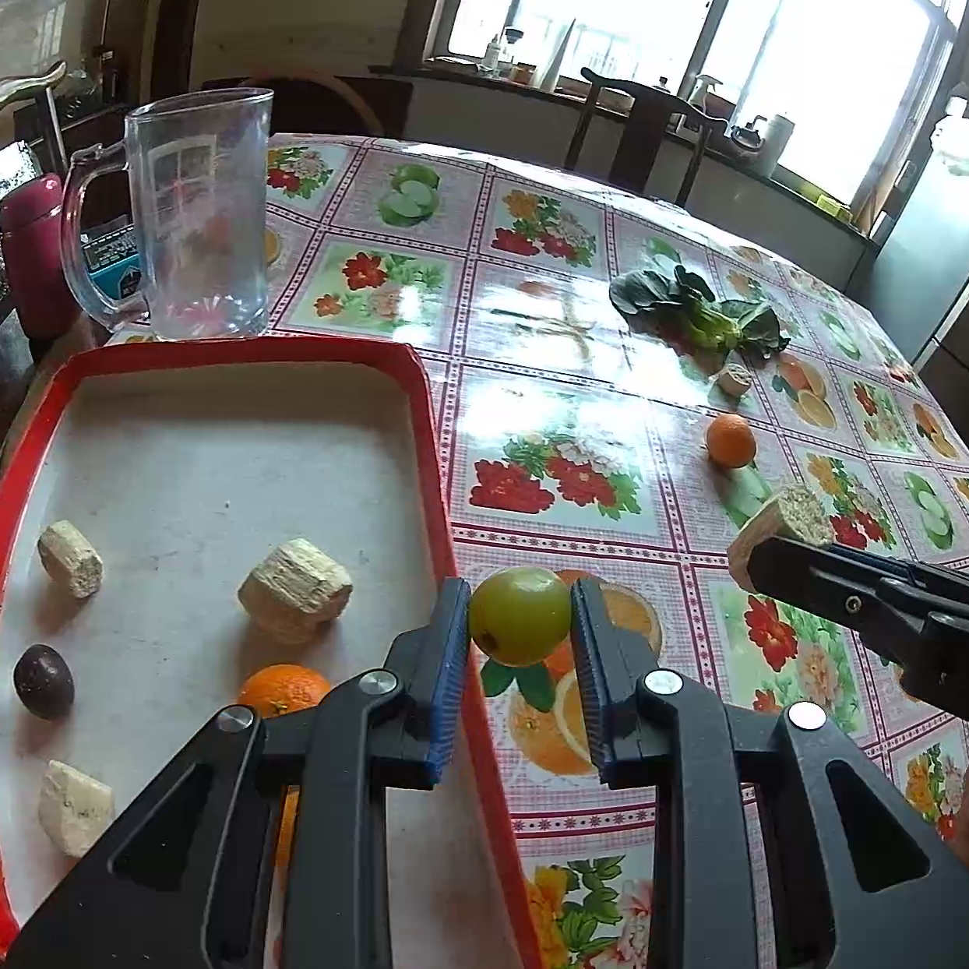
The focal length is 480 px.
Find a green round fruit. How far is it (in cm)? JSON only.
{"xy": [518, 611], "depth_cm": 10.9}
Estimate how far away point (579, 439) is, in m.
0.265
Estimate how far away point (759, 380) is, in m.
0.369
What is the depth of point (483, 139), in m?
1.258
